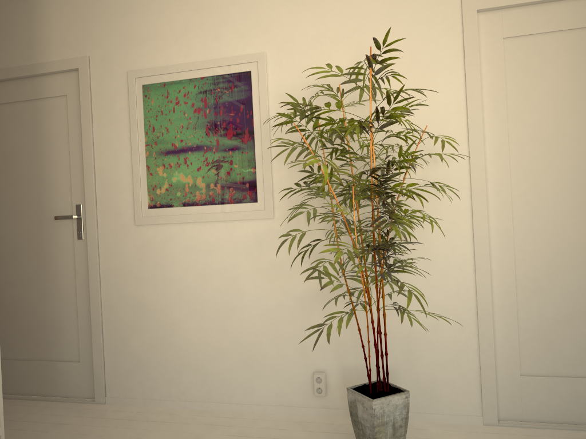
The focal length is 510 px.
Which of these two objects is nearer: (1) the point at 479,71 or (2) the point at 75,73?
(1) the point at 479,71

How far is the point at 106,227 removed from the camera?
2940 millimetres

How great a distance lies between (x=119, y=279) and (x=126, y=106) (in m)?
1.00

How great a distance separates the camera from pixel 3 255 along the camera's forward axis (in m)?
3.18

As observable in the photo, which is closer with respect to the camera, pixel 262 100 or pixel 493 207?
pixel 493 207

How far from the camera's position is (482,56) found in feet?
7.96

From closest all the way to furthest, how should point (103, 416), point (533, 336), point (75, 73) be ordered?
1. point (533, 336)
2. point (103, 416)
3. point (75, 73)

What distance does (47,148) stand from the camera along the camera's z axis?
3.08m

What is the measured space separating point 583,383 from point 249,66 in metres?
2.24

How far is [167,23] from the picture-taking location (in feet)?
9.26

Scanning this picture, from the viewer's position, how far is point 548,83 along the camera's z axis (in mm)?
2360

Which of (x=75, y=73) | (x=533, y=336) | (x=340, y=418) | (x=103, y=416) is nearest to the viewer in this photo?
(x=533, y=336)

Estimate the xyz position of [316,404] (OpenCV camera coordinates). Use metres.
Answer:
(0.12, 0.98, 2.63)

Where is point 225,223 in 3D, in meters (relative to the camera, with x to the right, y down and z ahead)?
(-0.37, 0.04, 2.75)

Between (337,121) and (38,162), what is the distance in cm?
190

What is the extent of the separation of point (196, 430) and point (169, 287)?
77cm

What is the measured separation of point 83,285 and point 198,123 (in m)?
1.20

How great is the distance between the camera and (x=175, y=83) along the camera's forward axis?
280cm

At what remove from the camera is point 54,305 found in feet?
10.1

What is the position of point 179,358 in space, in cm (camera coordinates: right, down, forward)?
(-63, 80, 283)

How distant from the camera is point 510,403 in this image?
7.91 ft

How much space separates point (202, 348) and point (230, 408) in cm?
35

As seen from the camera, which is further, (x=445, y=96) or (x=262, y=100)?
(x=262, y=100)
